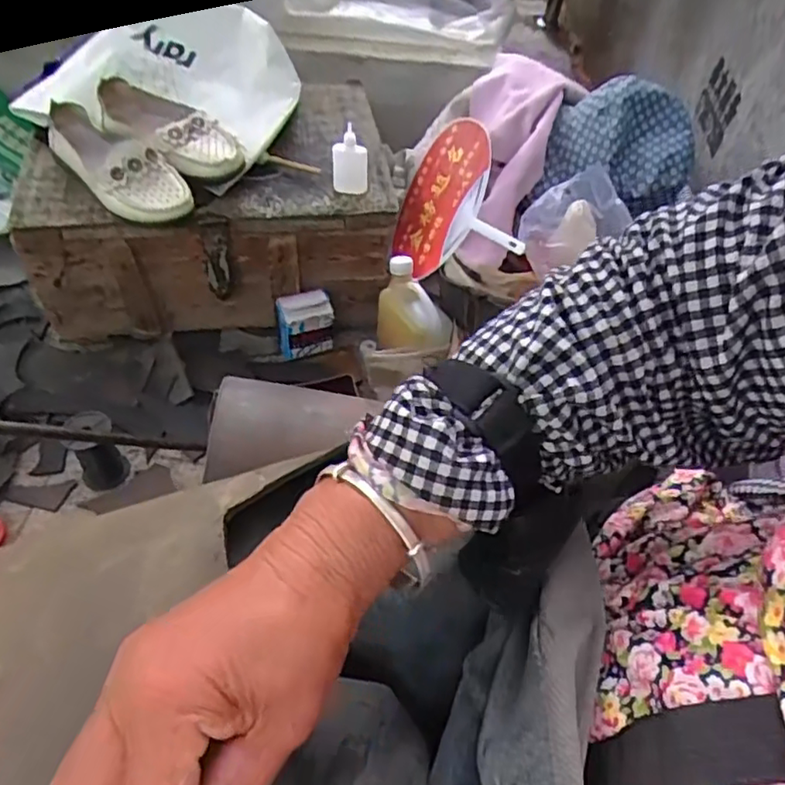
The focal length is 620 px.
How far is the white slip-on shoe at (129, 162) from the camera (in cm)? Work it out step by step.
Edges: (47, 133), (190, 212)
Actual span parallel to the image plane ≈ 20.3 cm
Span in the image = √((190 − 47)² + (212 − 133)²) = 163 px
Depth = focal length × actual span ÷ span in the image = 620 × 20.3 ÷ 163 = 77.2 cm
